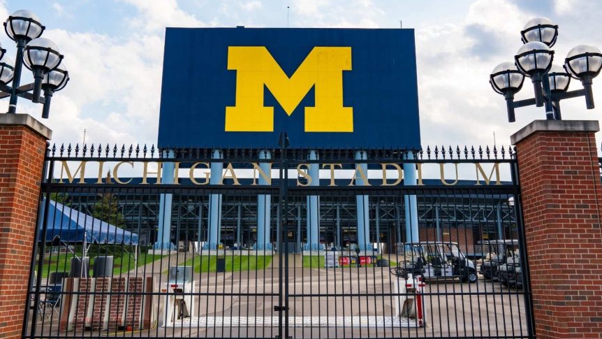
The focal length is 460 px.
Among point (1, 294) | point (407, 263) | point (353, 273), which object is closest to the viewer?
point (1, 294)

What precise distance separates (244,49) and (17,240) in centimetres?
2520

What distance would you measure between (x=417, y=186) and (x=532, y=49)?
2.72 meters

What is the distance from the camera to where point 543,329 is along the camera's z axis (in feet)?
23.1

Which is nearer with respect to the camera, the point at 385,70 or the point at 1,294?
the point at 1,294

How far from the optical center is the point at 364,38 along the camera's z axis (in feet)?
102

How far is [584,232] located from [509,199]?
1211mm

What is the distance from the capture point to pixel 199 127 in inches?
1164

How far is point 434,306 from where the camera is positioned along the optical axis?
47.3ft

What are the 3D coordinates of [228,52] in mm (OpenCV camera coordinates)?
(-4786, -7764, 30464)

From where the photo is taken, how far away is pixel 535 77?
7.26m

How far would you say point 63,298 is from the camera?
9565 millimetres

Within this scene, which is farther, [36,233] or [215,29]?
[215,29]

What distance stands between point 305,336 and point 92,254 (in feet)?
50.3

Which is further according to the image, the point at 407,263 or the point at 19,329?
the point at 407,263

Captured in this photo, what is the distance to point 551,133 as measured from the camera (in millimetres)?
7114

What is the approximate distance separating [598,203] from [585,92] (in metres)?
1.85

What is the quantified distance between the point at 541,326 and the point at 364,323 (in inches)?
151

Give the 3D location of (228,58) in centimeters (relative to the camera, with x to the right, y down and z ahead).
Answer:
(-481, -731, 3031)

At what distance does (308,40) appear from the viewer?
30837mm

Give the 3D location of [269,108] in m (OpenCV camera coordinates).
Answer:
(-2.01, -3.84, 29.17)

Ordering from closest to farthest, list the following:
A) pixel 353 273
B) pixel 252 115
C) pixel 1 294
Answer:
pixel 1 294 < pixel 353 273 < pixel 252 115

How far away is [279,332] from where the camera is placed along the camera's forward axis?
7125 mm
